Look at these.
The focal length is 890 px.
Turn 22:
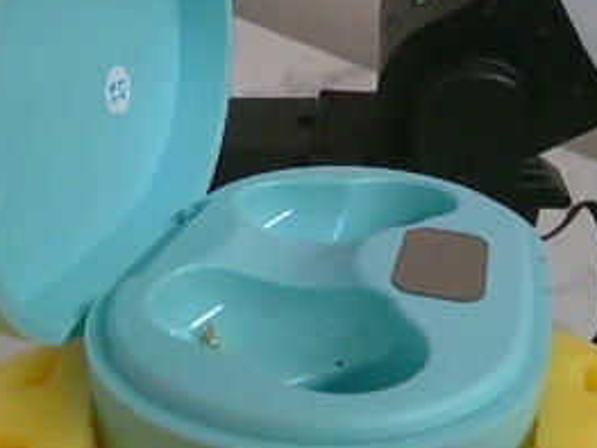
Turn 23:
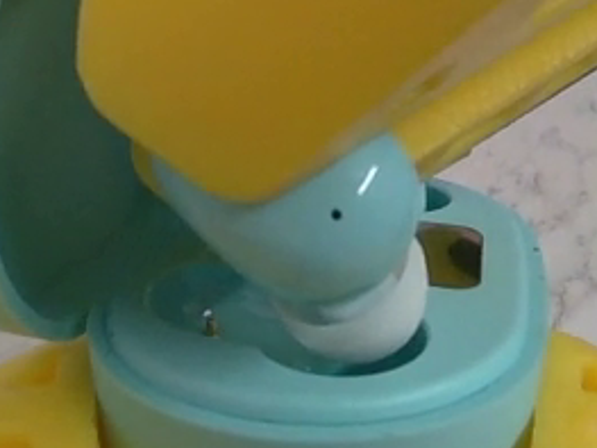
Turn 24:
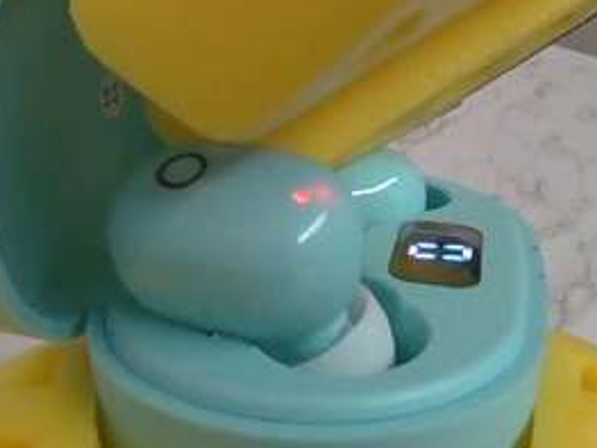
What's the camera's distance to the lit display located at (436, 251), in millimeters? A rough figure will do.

Estimated at 89 millimetres.

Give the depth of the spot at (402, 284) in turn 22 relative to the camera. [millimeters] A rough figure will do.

82 millimetres.

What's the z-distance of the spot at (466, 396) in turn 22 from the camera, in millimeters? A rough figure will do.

About 67 millimetres.

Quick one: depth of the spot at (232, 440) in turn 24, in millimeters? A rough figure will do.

69 millimetres from the camera.

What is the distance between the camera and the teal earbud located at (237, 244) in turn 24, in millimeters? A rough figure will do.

That's 71 millimetres.

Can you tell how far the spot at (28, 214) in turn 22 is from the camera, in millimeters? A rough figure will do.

85 millimetres or so.

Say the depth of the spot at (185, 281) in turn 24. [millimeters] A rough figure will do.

Maybe 73 millimetres.

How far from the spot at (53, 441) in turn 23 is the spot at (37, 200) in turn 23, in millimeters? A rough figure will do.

Just about 23 millimetres.

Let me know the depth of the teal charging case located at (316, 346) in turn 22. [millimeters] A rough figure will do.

Somewhere near 82 millimetres.

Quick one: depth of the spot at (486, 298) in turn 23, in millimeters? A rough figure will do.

Depth: 78 millimetres.

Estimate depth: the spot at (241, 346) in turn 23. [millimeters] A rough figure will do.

Roughly 70 millimetres.

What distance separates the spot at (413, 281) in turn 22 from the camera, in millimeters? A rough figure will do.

Roughly 83 millimetres.

